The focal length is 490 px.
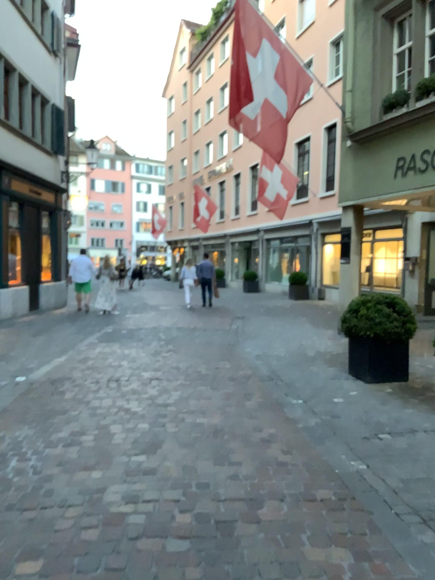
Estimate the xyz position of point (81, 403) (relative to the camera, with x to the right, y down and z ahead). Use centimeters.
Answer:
(-121, 107, 437)

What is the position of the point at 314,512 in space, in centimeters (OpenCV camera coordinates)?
(52, 121, 259)

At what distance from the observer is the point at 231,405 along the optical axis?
174 inches

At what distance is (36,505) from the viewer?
2.55m

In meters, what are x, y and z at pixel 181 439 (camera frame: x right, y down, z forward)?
(-0.26, 1.13, 3.52)

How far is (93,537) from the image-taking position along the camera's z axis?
2264mm

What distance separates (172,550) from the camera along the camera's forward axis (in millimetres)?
2186

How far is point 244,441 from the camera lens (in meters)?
3.54

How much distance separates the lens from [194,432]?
3674 millimetres

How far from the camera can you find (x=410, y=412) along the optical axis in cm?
436

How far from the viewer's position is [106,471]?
117 inches

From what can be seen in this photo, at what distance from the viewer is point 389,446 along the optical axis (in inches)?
141

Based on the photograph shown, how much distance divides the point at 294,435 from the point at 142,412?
1.28m

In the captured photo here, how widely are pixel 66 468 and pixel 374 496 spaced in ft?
6.08
